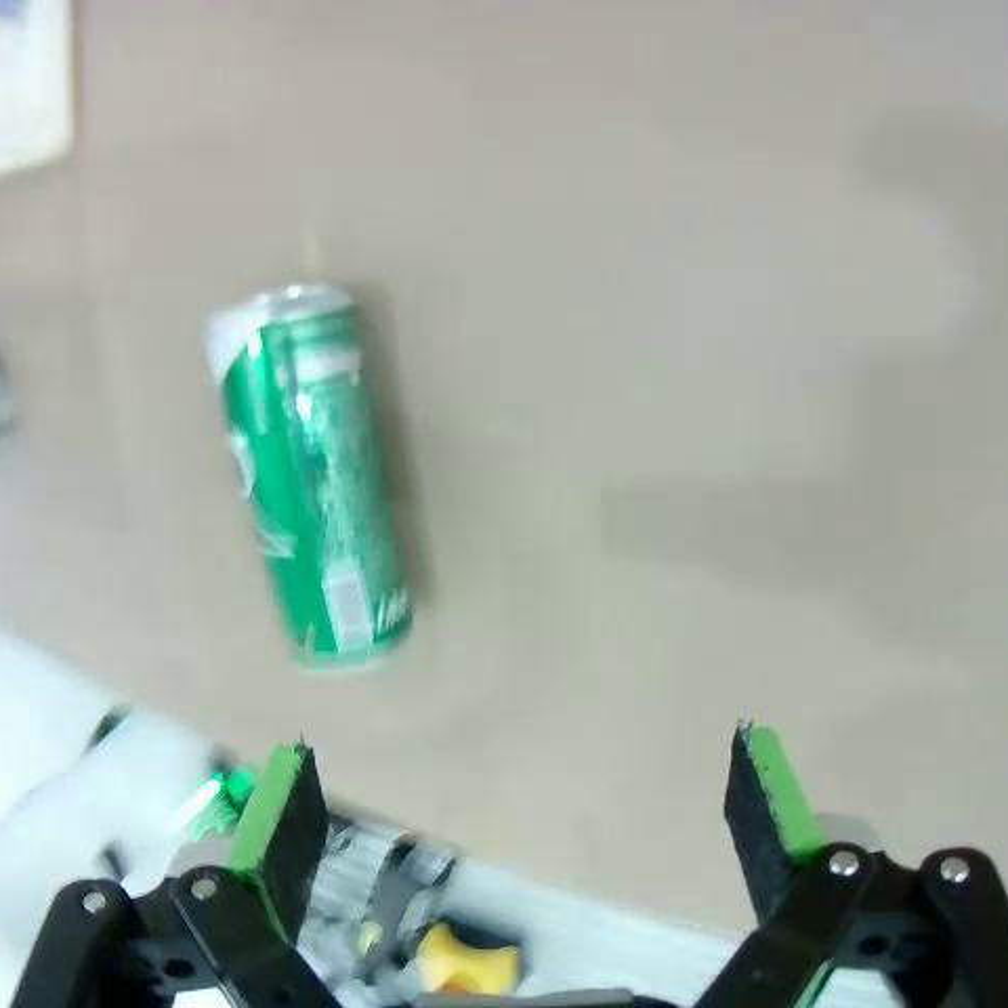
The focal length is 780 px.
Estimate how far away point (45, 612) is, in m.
0.491
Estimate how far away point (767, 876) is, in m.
0.111
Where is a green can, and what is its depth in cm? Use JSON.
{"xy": [282, 347], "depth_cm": 24.1}
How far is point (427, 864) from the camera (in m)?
0.583
